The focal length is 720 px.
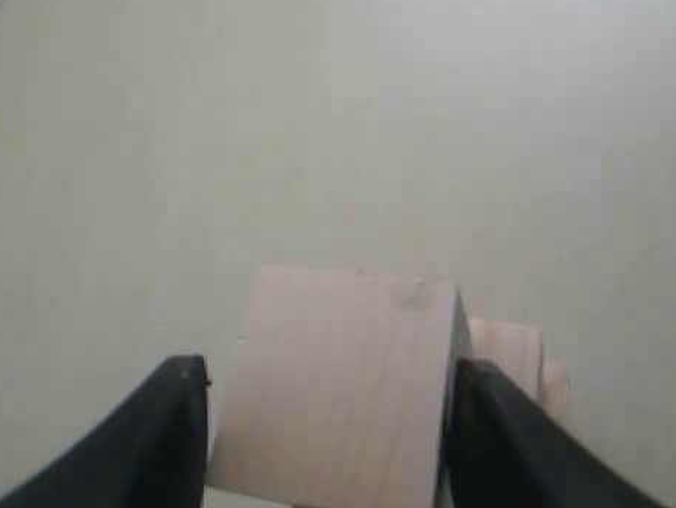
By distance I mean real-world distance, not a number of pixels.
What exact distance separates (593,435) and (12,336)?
31.1 cm

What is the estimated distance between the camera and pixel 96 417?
38.3cm

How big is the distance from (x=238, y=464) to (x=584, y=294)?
0.268m

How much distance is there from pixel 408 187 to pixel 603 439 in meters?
0.155

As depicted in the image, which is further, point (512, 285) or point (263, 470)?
point (512, 285)

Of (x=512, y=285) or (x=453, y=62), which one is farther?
(x=453, y=62)

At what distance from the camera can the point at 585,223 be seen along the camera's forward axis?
14.12 inches

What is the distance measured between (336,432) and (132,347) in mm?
302

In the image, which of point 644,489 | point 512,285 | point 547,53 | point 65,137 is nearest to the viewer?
point 644,489

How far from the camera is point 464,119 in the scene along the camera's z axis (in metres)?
0.396

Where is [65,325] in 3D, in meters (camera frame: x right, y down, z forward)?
(-0.153, 0.040, 0.408)

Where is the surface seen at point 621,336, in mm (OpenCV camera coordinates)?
(129, 38, 336)

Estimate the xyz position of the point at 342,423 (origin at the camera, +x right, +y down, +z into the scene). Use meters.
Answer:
(0.001, 0.026, 0.114)

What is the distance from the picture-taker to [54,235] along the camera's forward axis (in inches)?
17.04

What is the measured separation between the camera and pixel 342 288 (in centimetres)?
12.5

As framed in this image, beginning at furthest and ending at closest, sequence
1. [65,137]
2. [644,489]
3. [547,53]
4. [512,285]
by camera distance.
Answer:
[65,137] → [547,53] → [512,285] → [644,489]

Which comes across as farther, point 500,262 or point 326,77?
point 326,77

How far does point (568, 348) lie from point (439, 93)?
0.519ft

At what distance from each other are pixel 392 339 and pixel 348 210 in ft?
0.908

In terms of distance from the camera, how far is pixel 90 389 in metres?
0.390

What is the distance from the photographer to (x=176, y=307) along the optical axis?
396mm

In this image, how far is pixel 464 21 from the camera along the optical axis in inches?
16.57

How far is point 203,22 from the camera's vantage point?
470mm
